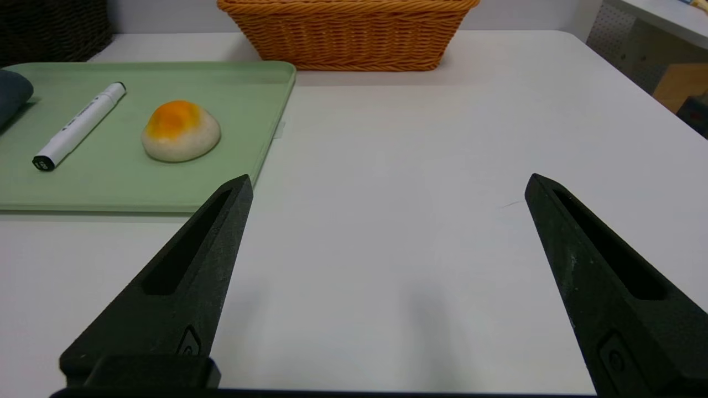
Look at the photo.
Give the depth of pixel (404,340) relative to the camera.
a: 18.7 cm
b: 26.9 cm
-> a
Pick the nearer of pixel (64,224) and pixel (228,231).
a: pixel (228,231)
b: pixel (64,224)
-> a
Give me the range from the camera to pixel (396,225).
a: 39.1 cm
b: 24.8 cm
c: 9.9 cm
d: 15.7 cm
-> b
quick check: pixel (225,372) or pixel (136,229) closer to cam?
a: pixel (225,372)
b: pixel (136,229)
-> a
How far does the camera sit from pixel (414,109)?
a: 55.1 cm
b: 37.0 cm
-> b
